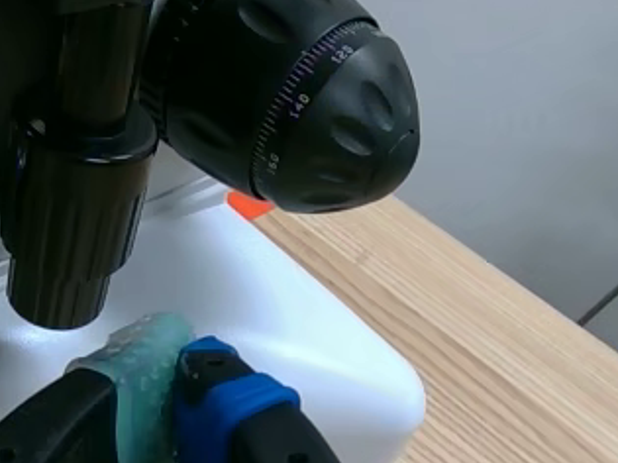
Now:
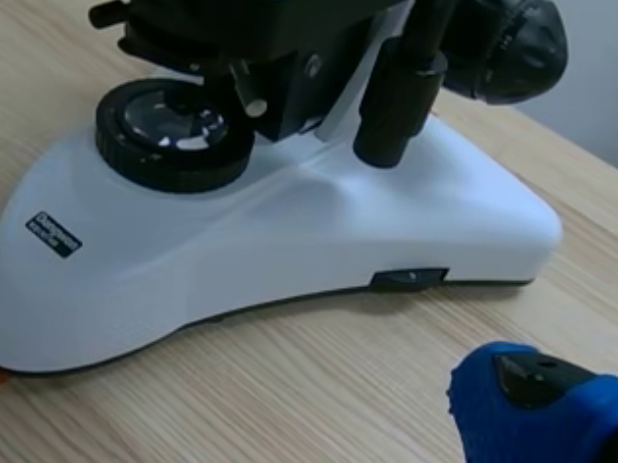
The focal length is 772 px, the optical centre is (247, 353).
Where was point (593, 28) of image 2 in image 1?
[512, 104]
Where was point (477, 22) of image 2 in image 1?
[250, 66]
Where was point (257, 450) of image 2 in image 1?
out of view
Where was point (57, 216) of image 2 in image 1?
out of view
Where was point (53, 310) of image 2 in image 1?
out of view
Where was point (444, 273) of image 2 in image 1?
out of view
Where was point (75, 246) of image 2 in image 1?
out of view
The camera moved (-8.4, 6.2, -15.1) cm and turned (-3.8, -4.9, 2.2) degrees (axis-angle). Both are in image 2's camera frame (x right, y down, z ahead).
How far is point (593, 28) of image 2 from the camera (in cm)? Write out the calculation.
In image 1: (512, 104)
Lens distortion: small
Without the rotation = (512, 104) rotated by (3.8, 4.9, -2.2) degrees = (585, 24)
Shift in x = 585 - 593 = -8 px, too small to triangulate
Depth by eye ≈ 127.2 cm
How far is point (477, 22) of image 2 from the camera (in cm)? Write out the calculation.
In image 1: (250, 66)
Lens distortion: small
Without the rotation = (250, 66) rotated by (3.8, 4.9, -2.2) degrees = (305, 4)
Shift in x = 305 - 477 = -172 px
Pixels from centre = 305 - 247 = 58 px
Depth = (focal length × move right - pixels from centre × move ahead) / shift = (772 × (-8.4) - 58 × (-15.1)) / (-172) = (-6484.8 - (-875.8)) / (-172) = -5609 / (-172) = 32.6 cm
